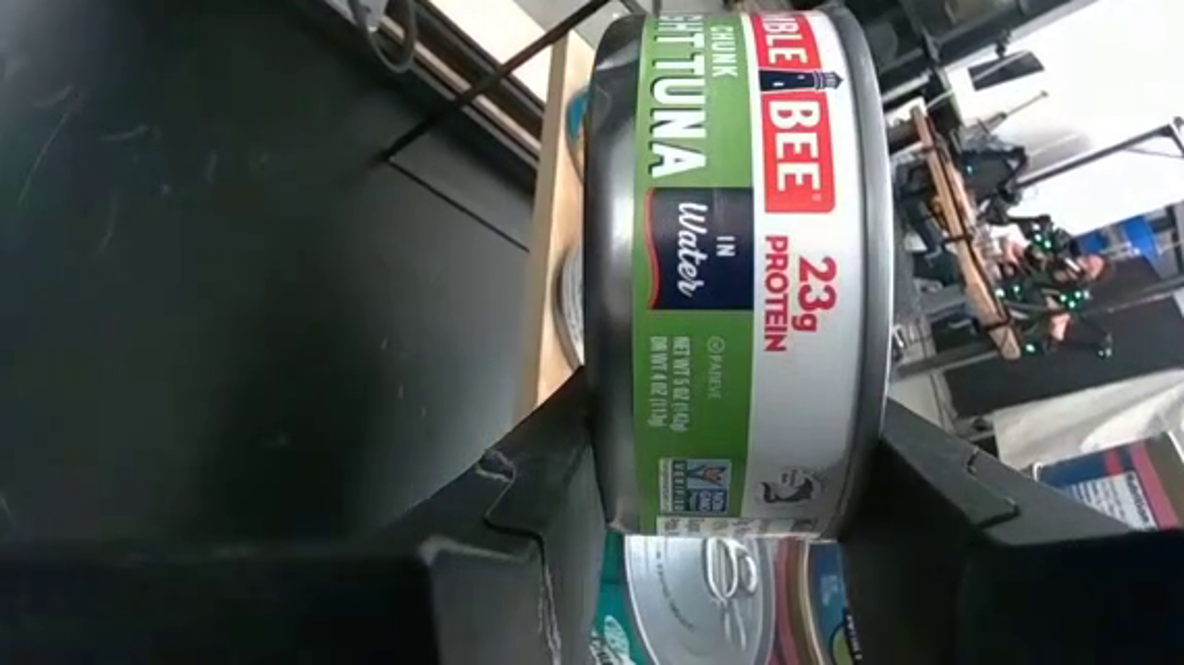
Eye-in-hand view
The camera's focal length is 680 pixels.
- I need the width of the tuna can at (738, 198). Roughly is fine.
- ~3 centimeters
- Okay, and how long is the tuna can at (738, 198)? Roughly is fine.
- ~7 centimeters
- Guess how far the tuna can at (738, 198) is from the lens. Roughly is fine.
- ~7 centimeters
